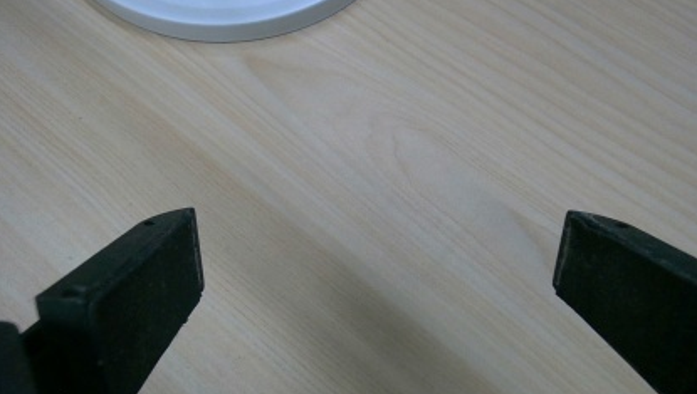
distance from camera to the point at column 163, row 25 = 18.7 cm
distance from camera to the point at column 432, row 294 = 15.8 cm
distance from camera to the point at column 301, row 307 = 15.5 cm
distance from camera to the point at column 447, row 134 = 18.2 cm
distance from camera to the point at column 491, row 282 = 16.1 cm
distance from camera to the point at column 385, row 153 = 17.7 cm
